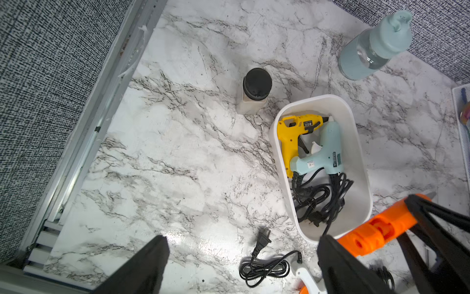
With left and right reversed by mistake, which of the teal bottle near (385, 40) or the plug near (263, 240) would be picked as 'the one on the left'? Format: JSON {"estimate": "the teal bottle"}
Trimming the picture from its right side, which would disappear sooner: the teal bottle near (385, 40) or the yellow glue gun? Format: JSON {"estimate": "the teal bottle"}
